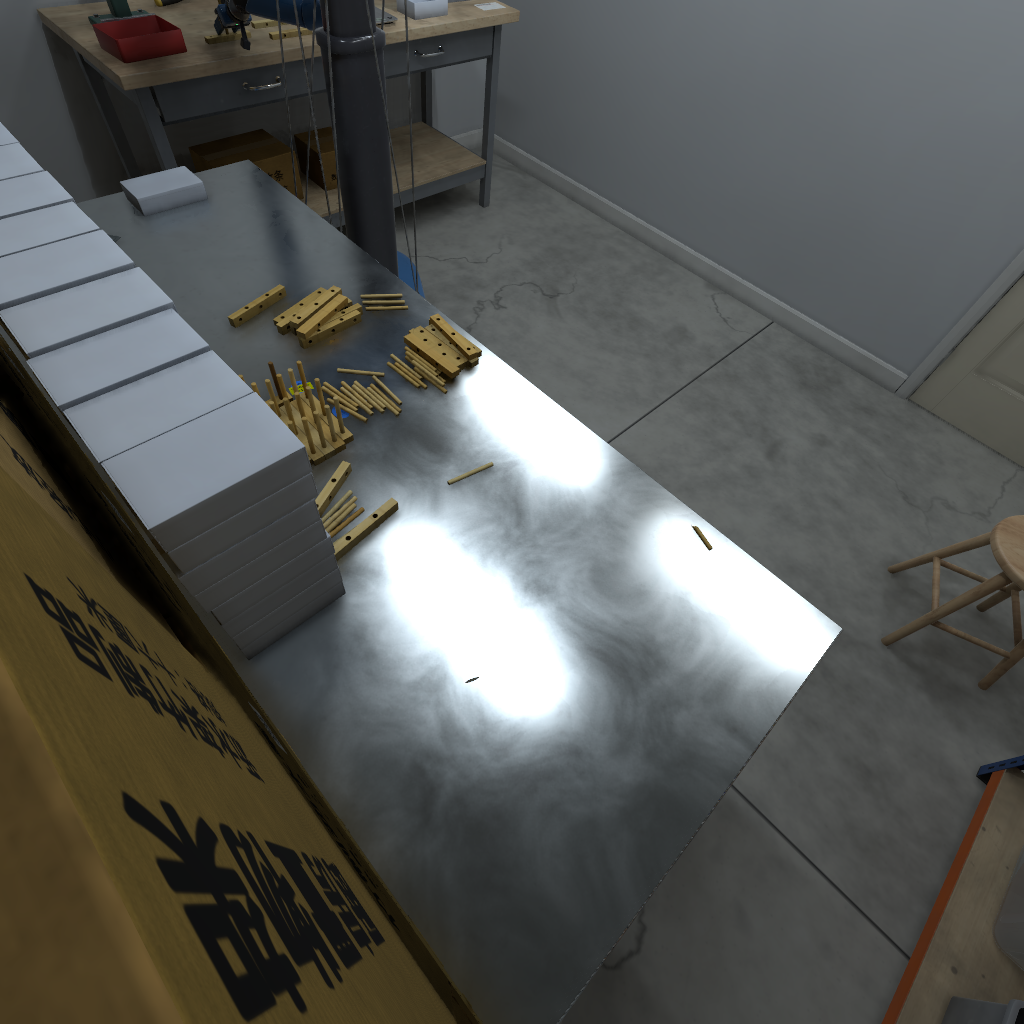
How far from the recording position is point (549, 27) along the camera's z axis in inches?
112.39

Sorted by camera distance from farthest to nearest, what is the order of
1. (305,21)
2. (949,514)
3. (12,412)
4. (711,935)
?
(949,514) → (305,21) → (711,935) → (12,412)

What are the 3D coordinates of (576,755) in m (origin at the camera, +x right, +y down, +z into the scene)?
(0.094, 0.354, 0.812)

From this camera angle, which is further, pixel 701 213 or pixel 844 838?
pixel 701 213

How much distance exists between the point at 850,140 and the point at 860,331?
77.2 cm

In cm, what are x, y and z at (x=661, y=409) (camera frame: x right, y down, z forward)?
(63.0, -43.2, 235.7)

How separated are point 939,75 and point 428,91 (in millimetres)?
2327

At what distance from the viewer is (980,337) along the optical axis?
2.243 metres

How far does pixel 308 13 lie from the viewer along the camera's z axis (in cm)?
169.0

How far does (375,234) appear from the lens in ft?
6.162

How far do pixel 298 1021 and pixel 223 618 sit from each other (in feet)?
2.038

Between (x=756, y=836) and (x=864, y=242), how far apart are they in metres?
2.334

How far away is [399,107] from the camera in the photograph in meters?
3.048

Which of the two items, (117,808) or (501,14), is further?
(501,14)

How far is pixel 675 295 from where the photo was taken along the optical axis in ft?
9.345

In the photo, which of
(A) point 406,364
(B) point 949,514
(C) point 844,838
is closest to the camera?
(A) point 406,364

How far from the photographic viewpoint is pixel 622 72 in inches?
106.66

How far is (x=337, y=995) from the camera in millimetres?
242

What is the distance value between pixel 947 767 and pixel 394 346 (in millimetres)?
1926

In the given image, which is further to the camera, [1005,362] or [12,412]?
[1005,362]

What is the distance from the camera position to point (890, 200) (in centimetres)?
221.8

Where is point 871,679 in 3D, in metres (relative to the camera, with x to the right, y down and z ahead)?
(1.127, 0.525, 1.754)

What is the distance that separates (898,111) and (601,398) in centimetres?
147.5
